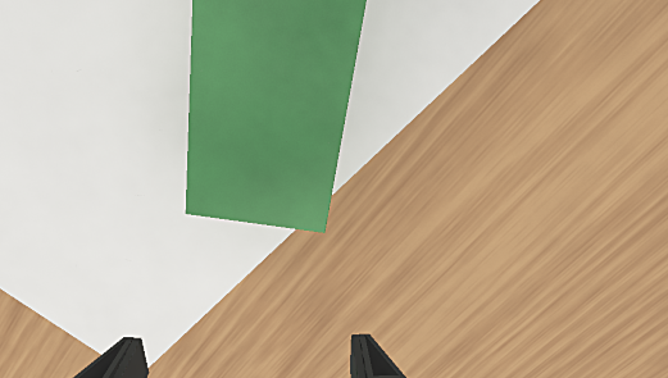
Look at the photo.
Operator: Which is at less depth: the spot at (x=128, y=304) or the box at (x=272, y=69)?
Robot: The box at (x=272, y=69).
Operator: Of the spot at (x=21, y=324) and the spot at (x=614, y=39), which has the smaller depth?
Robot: Going with the spot at (x=614, y=39).
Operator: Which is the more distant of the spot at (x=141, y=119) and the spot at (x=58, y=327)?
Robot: That's the spot at (x=58, y=327).
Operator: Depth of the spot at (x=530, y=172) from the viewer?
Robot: Close to 39.0 centimetres.
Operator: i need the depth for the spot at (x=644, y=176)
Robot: The depth is 39.6 centimetres.
